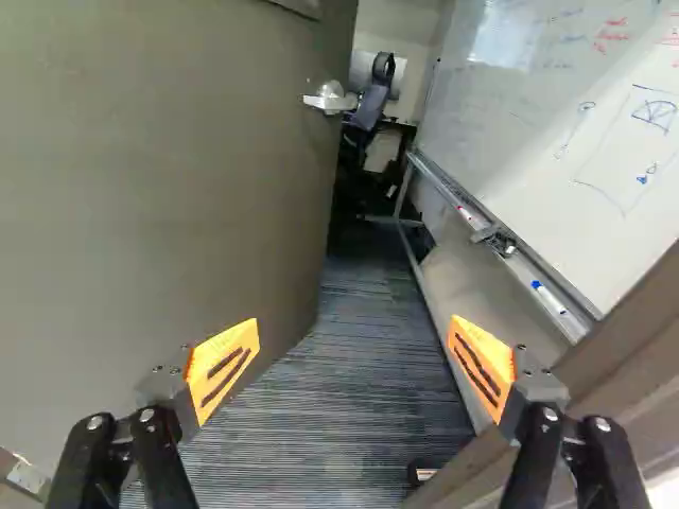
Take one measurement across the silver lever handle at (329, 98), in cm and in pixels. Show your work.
Real span ≈ 7.1 cm
Edge pixels: (322, 86), (337, 112)
Span in pixels = √((337 - 322)² + (112 - 86)²) = 30 px
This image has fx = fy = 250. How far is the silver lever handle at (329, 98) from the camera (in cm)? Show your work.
Depth = focal length · real span / span in pixels = 250 · 7.1 / 30 = 59.2 cm
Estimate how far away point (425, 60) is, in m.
2.665
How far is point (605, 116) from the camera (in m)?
0.590
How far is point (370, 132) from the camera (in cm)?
201.0
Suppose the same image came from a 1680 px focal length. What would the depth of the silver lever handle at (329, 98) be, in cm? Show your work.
Depth = focal length · real span / span in pixels = 1680 · 7.1 / 30 = 397.6 cm
